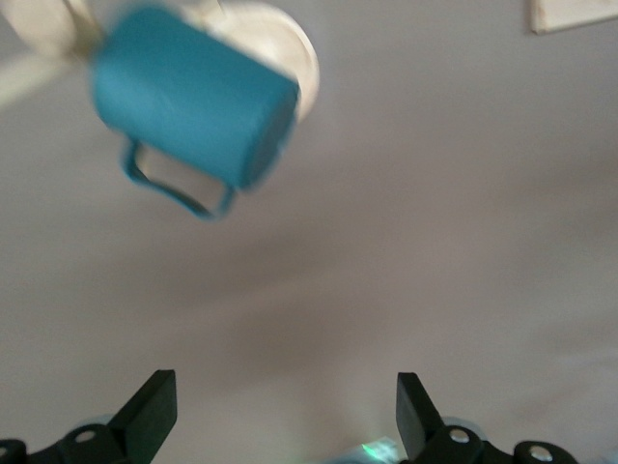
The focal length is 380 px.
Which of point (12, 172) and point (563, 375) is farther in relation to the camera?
point (563, 375)

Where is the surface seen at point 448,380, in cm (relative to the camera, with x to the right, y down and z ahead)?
(24.1, 25.4, 65.7)

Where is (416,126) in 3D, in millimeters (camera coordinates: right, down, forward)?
(141, -148, 501)

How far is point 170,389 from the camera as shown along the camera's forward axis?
0.467 ft

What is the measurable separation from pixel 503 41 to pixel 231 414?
660 mm

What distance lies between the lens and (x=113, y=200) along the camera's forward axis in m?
0.45

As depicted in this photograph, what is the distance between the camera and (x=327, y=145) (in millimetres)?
483

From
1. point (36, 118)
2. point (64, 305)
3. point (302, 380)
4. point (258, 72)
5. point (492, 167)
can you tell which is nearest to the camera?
point (258, 72)

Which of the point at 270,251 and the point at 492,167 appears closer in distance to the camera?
the point at 270,251

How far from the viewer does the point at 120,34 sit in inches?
7.58

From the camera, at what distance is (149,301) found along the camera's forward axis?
0.49 metres

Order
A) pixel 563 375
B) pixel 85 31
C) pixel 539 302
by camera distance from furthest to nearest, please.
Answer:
pixel 563 375, pixel 539 302, pixel 85 31

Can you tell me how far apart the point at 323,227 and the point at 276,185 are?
3.48 inches

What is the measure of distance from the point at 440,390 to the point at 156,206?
558mm

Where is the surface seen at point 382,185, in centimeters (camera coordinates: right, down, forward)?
(9.8, -7.0, 51.6)

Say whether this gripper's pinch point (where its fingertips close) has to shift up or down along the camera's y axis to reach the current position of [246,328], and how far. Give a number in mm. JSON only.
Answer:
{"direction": "down", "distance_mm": 70}

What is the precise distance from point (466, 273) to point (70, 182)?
565mm

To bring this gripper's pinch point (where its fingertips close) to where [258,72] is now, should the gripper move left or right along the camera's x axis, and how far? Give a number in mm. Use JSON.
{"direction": "left", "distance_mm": 20}

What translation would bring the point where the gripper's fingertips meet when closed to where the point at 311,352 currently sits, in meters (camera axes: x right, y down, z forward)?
(0.010, 0.116, 0.410)

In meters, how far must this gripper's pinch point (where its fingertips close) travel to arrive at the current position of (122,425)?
0.07

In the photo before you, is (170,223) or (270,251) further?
(270,251)

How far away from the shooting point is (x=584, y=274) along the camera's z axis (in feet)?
2.14

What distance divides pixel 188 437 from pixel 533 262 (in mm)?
620

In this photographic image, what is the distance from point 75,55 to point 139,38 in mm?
32

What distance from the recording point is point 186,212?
470mm

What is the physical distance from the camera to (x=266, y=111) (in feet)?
0.67

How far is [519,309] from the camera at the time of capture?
643mm
